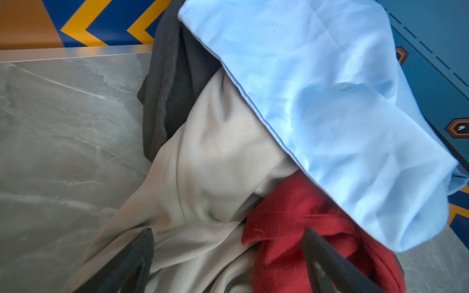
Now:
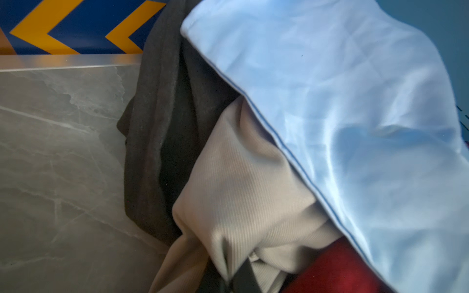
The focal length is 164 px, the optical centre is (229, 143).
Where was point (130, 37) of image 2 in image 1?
[146, 30]
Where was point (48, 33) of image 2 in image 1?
[86, 29]
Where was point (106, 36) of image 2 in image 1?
[128, 30]
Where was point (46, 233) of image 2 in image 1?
[92, 166]
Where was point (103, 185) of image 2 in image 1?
[128, 140]
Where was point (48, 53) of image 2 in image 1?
[86, 45]
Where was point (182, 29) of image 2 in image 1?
[179, 15]
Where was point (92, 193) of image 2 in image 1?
[120, 144]
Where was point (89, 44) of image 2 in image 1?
[115, 37]
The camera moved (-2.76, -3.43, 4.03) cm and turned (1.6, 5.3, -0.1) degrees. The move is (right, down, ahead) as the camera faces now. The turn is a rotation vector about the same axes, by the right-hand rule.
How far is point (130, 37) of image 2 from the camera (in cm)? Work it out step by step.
Match in image 1: (146, 30)
Lens distortion: small, but non-square pixels can throw off triangulation
Depth by eye ≈ 23.5 cm
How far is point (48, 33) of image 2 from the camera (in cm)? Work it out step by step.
Match in image 1: (86, 29)
Lens distortion: small, but non-square pixels can throw off triangulation
Depth by eye ≈ 18.5 cm
